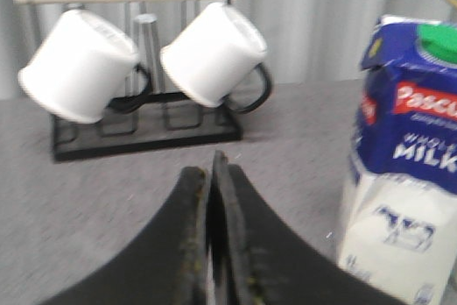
the cup located at [73, 76] width (real) (centimeters) = 12.4
camera depth of the cup located at [73, 76] (centimeters) = 42.1
